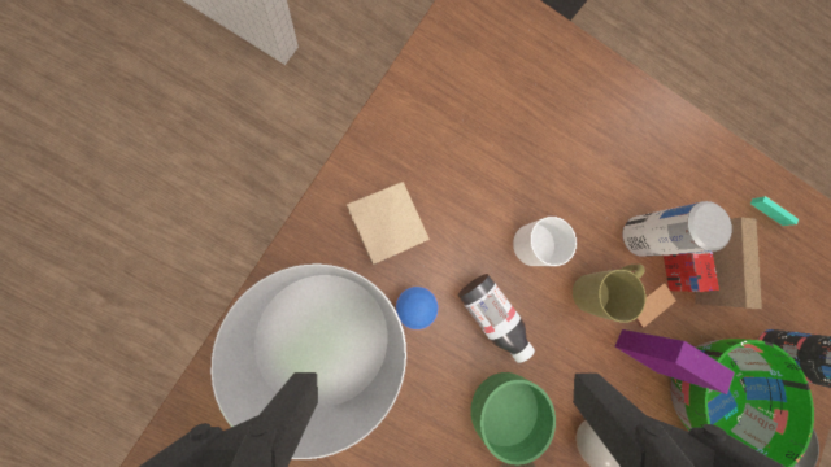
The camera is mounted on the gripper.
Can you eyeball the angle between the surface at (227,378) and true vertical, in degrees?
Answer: 2°
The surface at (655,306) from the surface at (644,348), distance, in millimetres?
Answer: 97 mm
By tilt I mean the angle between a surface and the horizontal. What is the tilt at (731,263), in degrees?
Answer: 90°
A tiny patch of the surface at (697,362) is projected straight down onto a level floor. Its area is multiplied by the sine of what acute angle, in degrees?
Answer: 90°
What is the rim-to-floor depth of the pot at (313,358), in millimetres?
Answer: 110 mm
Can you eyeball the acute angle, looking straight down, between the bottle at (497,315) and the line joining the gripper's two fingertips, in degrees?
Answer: 53°
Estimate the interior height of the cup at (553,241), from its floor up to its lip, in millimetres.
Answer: 52 mm
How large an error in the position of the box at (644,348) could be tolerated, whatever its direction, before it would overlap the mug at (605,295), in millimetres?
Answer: 40 mm
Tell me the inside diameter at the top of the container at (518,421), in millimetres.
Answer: 97 mm
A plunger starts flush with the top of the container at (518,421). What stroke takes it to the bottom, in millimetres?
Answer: 40 mm
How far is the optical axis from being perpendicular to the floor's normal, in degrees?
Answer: 78°
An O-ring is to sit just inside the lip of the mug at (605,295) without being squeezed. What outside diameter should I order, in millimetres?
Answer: 68 mm
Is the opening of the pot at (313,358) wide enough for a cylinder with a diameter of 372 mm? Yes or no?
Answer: no
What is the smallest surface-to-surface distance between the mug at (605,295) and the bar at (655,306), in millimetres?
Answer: 40 mm
